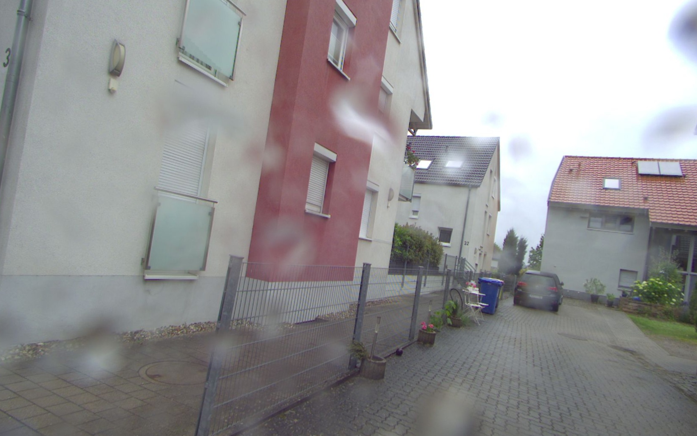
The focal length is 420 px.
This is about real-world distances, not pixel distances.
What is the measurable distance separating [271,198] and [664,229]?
25.2 m

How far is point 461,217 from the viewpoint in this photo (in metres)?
25.2

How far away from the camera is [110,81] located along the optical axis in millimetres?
4863

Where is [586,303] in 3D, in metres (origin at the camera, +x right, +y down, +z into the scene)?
(12.71, 4.38, 22.30)

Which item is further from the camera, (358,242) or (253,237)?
(358,242)

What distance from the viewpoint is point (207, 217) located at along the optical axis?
6.37 m

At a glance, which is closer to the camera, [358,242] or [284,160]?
[284,160]

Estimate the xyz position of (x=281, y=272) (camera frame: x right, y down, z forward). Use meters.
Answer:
(-1.18, 0.92, 7.33)

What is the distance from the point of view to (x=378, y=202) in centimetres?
1215

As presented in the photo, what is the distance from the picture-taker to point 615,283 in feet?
83.0

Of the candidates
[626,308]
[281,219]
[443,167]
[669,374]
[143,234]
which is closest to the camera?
[143,234]

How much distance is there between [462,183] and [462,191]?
48 cm

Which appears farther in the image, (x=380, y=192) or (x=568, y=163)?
(x=568, y=163)

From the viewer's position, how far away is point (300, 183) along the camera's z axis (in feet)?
25.0

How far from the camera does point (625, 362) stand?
8.97 m

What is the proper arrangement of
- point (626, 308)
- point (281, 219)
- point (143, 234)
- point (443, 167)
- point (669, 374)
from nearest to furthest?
point (143, 234) → point (281, 219) → point (669, 374) → point (626, 308) → point (443, 167)

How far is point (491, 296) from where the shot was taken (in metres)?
13.2

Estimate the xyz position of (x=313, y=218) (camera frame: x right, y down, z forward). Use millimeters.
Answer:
(-684, 20, 8128)

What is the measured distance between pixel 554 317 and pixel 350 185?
35.5 feet

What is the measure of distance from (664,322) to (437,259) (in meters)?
9.99

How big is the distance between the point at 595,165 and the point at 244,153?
3018 cm

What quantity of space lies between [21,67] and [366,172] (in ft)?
22.5

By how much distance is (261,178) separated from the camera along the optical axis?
7386 mm
